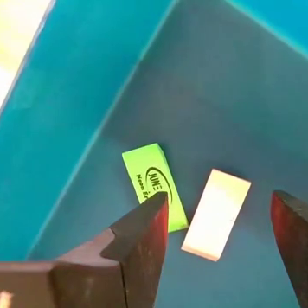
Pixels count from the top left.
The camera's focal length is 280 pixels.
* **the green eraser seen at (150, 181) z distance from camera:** 0.146 metres
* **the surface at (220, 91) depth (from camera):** 0.137 metres
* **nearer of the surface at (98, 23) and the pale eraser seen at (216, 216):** The surface at (98, 23)
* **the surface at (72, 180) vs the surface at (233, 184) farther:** The surface at (72, 180)
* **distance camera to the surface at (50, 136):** 0.121 metres
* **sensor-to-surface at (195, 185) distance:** 0.149 metres
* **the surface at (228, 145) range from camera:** 0.141 metres
